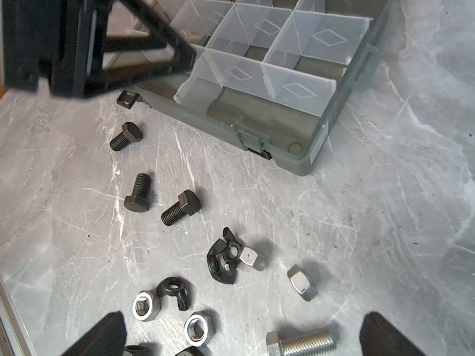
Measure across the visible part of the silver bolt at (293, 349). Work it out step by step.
Real size ≈ 4.9 cm
Opposite edges: (268, 354), (335, 343)
Size in pixels = √((335 - 268)² + (354 - 343)²) = 68 px
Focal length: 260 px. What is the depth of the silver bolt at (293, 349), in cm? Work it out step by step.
Distance = focal length × real size / size in pixels = 260 × 4.9 / 68 = 18.7 cm
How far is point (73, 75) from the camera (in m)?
0.131
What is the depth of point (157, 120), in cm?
34.5
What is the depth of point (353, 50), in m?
0.251
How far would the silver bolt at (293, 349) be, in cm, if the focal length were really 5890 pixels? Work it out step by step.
Distance = focal length × real size / size in pixels = 5890 × 4.9 / 68 = 424.4 cm
